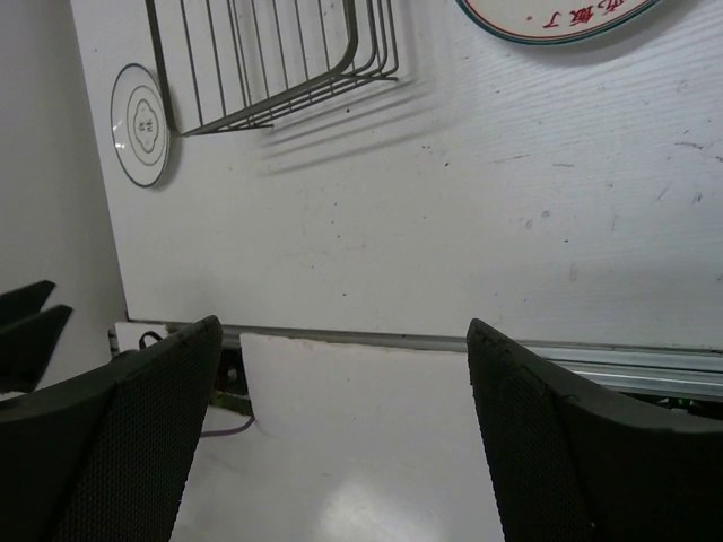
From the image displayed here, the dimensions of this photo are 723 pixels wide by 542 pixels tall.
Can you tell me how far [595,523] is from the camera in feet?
0.233

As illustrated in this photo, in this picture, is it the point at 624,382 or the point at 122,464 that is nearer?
the point at 122,464

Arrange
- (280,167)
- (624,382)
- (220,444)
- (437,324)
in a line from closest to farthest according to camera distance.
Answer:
(624,382)
(437,324)
(280,167)
(220,444)

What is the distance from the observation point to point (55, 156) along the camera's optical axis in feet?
2.676

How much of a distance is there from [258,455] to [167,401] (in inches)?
23.57

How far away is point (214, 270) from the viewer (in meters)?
0.645

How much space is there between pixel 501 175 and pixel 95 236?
2.677 feet

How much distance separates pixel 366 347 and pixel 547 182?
0.825ft

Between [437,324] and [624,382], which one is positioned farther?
[437,324]

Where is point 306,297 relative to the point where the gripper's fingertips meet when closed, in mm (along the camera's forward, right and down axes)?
(390, -61, 7)

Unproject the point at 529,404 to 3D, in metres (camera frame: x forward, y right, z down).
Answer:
(0.094, 0.036, 0.027)

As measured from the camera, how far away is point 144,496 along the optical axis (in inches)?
3.84

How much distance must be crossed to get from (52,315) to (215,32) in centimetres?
39.0

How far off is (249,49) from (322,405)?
44.3 cm

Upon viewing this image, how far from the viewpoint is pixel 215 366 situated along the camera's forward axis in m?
0.146

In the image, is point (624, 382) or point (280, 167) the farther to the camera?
point (280, 167)

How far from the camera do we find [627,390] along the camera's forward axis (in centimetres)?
33.9

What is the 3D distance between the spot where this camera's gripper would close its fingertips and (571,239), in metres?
0.267

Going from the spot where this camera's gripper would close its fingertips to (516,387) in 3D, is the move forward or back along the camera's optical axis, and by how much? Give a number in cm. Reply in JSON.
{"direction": "back", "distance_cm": 4.8}

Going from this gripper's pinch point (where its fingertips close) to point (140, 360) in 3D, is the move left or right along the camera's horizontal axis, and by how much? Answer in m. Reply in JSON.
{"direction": "left", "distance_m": 0.046}

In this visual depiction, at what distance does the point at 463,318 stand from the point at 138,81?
62.1 centimetres

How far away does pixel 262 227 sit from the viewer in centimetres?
56.4

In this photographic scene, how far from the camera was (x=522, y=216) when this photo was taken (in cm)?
36.8

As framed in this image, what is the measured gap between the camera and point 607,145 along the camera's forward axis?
32.2cm

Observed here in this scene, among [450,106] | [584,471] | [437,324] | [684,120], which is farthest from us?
[437,324]

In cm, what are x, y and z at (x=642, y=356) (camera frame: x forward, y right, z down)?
(33.3, 21.3, 6.0)

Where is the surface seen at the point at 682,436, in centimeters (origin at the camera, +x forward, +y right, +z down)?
(5.0, 3.7, 1.8)
